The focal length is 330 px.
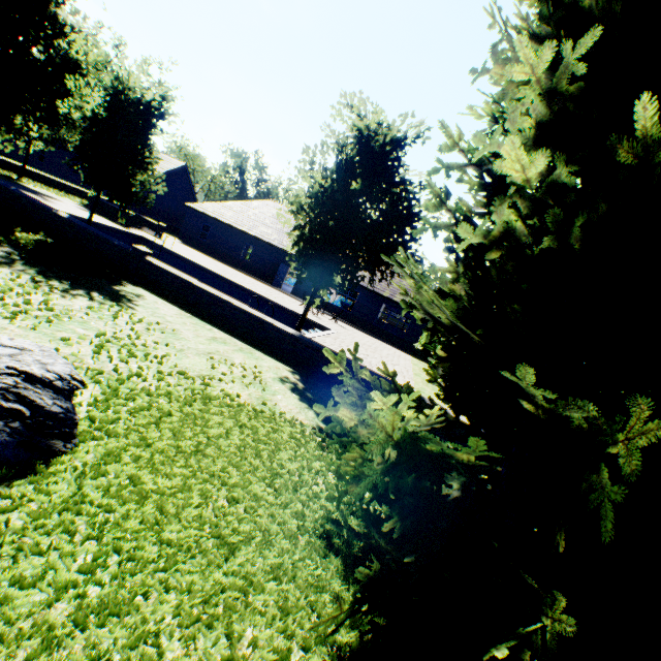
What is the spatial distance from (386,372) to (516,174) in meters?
2.12

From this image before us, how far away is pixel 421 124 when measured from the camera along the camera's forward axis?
31.7 ft

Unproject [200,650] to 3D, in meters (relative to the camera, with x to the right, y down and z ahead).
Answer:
(-0.86, 2.12, 2.19)

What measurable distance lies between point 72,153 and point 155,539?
45.8m

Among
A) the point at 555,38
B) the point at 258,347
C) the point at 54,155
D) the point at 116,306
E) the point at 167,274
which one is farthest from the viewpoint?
the point at 54,155

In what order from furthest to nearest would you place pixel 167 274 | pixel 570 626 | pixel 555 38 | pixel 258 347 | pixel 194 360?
pixel 167 274
pixel 258 347
pixel 194 360
pixel 555 38
pixel 570 626

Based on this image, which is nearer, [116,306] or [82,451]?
[82,451]

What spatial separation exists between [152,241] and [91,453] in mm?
22171

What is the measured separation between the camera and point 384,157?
9.29m

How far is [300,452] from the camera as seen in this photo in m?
4.95

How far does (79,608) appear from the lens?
2.04m

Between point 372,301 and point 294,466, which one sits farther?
point 372,301

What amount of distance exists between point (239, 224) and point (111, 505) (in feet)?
104

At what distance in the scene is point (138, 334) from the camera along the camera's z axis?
21.4ft

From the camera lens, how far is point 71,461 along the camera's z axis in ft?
10.1

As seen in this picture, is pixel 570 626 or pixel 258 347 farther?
pixel 258 347

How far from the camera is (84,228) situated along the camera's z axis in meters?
10.9

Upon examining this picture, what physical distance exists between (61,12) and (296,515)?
752 inches

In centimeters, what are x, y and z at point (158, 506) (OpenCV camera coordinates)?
(-156, 160, 299)

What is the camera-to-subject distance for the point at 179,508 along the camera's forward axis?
121 inches

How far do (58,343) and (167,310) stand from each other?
4.09 meters

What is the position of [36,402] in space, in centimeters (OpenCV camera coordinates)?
(-266, 65, 299)

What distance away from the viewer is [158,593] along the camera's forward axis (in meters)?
2.37
